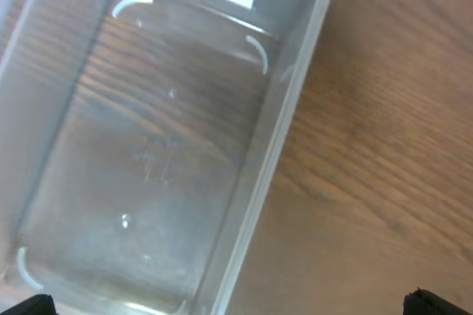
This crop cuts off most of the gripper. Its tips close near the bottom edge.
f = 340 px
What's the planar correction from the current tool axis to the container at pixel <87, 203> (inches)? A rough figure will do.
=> left by 5 inches and down by 3 inches
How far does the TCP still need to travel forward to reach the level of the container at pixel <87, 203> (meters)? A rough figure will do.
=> 0.18 meters
